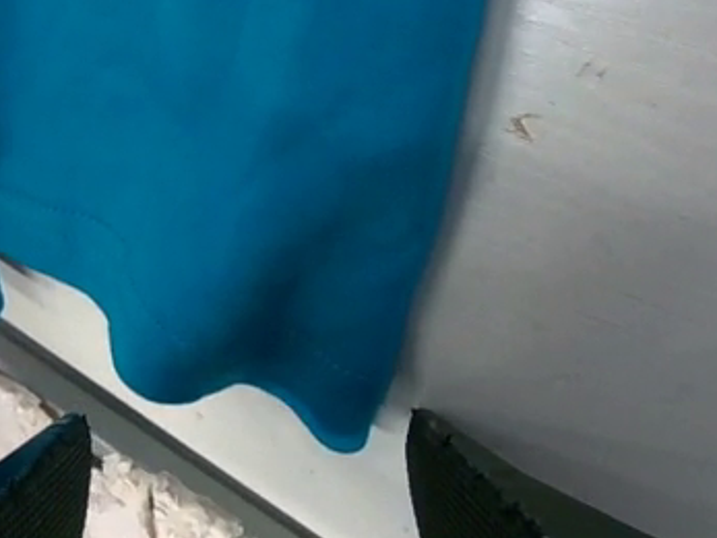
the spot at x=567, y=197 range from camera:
11.2 cm.
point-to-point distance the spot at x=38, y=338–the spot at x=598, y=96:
17.6 cm.
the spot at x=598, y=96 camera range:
10.3 cm.
